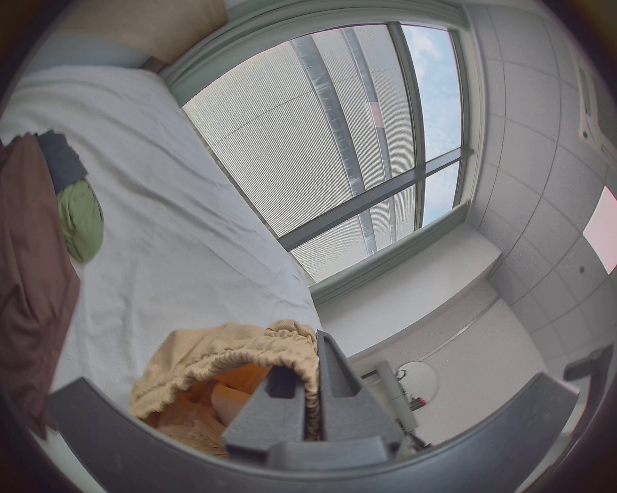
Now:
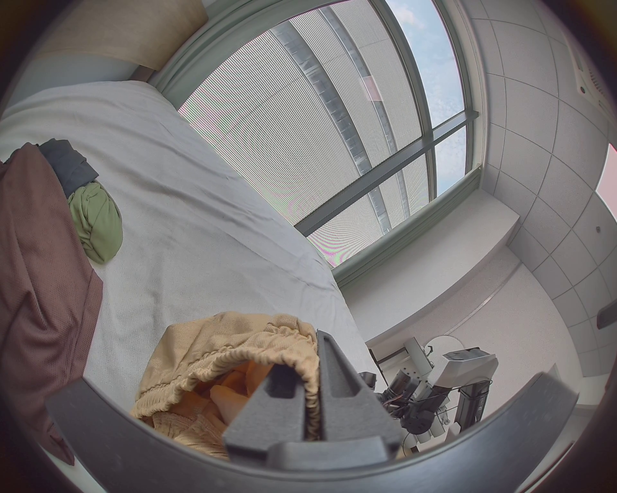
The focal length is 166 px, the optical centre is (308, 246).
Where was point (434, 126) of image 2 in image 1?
[428, 159]
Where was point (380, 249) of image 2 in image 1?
[360, 271]
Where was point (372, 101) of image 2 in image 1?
[374, 126]
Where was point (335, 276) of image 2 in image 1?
[311, 293]
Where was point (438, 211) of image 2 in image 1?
[422, 241]
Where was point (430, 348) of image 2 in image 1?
[403, 372]
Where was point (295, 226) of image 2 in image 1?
[278, 240]
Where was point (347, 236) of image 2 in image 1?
[329, 256]
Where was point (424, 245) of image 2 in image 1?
[405, 272]
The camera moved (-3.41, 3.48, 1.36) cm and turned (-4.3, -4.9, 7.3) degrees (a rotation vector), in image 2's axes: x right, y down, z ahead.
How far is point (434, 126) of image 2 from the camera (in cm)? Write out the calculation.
In image 1: (428, 159)
Lens distortion: too large to triangulate
Estimated depth ≈ 124.8 cm
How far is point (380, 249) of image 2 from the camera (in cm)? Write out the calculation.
In image 1: (360, 271)
Lens distortion: small
Without the rotation = (360, 271) rotated by (4.3, 4.9, -7.3) degrees = (378, 251)
Parallax in x = 378 − 380 = -2 px, too small to triangulate
Estimated depth ≈ 186.3 cm
